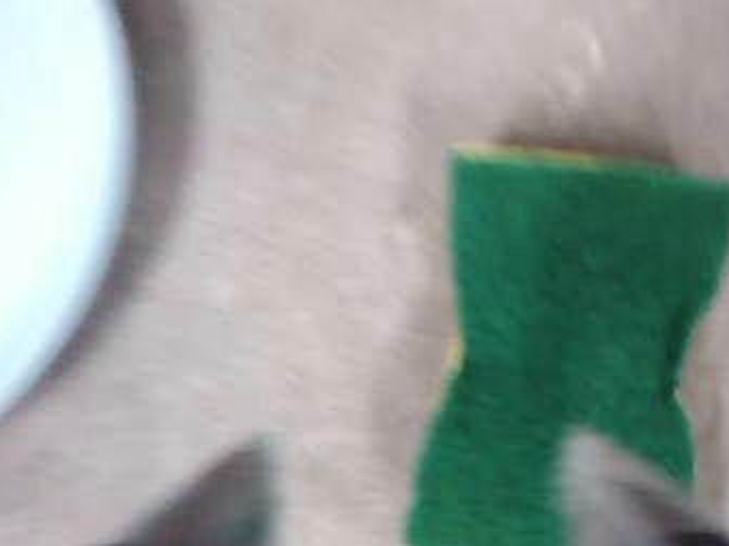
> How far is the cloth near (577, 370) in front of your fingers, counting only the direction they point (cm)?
Ignoring sideways offset, the cloth near (577, 370) is ahead of the fingertips along the gripper's pointing direction by 8.6cm.
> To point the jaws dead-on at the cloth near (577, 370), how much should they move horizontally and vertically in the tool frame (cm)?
In the gripper's frame, pointing the fingers straight at the cloth near (577, 370) calls for a shift of 3.6cm right and 3.1cm down.
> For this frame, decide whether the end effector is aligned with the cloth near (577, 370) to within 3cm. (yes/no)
no
